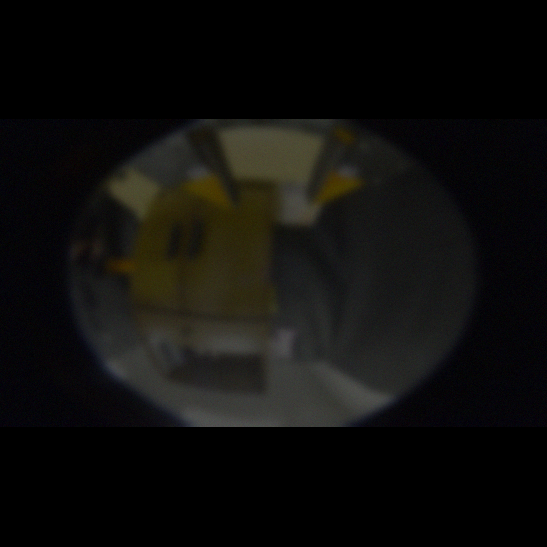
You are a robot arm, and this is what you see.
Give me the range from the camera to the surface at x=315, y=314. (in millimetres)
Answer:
989 mm.
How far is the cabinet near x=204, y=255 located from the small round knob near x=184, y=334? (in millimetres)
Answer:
310 mm.
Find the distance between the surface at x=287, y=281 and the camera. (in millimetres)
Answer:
1030 mm.
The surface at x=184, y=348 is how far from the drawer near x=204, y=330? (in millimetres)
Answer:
407 mm.
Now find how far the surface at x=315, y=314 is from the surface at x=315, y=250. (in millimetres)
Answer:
575 mm.
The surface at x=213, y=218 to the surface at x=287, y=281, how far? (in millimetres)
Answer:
756 mm.
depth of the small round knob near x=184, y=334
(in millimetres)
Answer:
336 mm.
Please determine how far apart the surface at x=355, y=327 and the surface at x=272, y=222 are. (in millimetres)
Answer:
884 mm.
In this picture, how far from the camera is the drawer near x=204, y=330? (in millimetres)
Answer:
365 mm.
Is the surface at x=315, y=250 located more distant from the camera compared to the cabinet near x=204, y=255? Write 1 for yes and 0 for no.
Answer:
1
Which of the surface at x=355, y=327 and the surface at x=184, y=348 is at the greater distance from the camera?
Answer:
The surface at x=355, y=327.
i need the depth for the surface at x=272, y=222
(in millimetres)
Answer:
449 mm.
